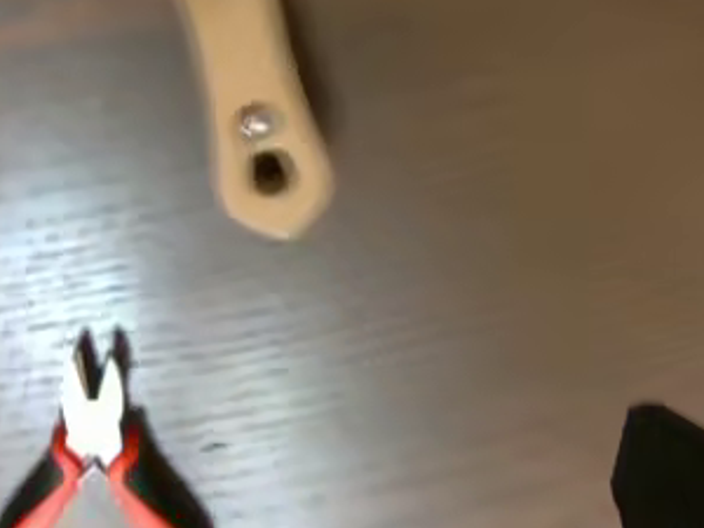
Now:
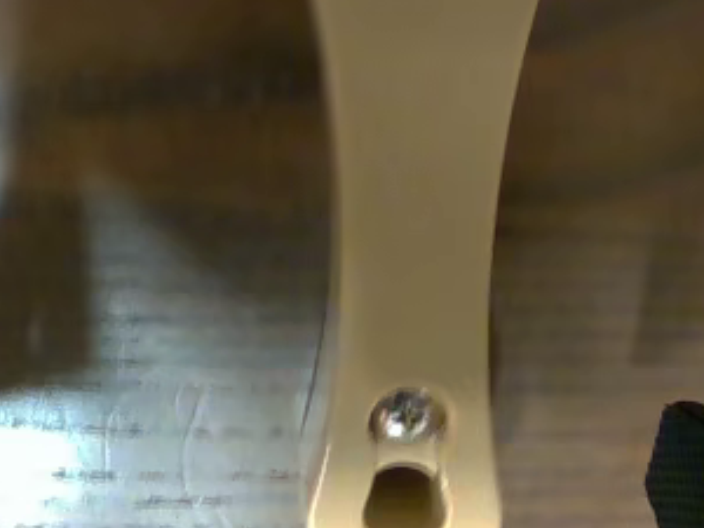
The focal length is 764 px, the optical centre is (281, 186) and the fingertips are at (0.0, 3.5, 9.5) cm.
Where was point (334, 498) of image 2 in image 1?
[231, 175]
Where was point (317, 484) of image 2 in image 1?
[220, 171]
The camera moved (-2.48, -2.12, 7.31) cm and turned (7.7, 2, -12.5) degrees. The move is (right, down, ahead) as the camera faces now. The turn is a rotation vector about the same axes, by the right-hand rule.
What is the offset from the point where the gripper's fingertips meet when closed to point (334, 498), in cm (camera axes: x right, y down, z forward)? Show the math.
Match in image 1: (231, 175)
Lens distortion: small
Corrected for the turn = (231, 175) rotated by (-7.7, -2, 12.5) degrees = (196, 264)
Disparity in y = 264 - 498 = -234 px
Pixels from centre = 264 - 186 = 78 px
Depth = (focal length · move down - pixels from centre · move ahead) / disparity = (764 · (-2.12) - 78 · 7.31) / (-234) = (-1619.68 - 570.18) / (-234) = -2189.86 / (-234) = 9.4 cm
Right of the camera = (x - centre x) · depth / focal length = (334 - 281) · 9.4 / 764 = 0.7 cm
Down from the camera = (y - centre y) · depth / focal length = (498 - 186) · 9.4 / 764 = 3.8 cm
Offset = (right, down, depth) - fingertips = (0.7, 3.8, 9.4) - (0.0, 3.5, 9.5) = (0.7, 0.3, -0.1) cm
Between the fingers? yes
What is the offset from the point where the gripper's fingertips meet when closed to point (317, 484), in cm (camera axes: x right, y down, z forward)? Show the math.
Match in image 1: (220, 171)
Lens distortion: small
Corrected for the turn = (220, 171) rotated by (-7.7, -2, 12.5) degrees = (186, 257)
Disparity in y = 257 - 484 = -227 px
Pixels from centre = 257 - 186 = 71 px
Depth = (focal length · move down - pixels from centre · move ahead) / disparity = (764 · (-2.12) - 71 · 7.31) / (-227) = (-1619.68 - 519.01) / (-227) = -2138.69 / (-227) = 9.4 cm
Right of the camera = (x - centre x) · depth / focal length = (317 - 281) · 9.4 / 764 = 0.4 cm
Down from the camera = (y - centre y) · depth / focal length = (484 - 186) · 9.4 / 764 = 3.7 cm
Offset = (right, down, depth) - fingertips = (0.4, 3.7, 9.4) - (0.0, 3.5, 9.5) = (0.4, 0.2, -0.1) cm
Between the fingers? yes
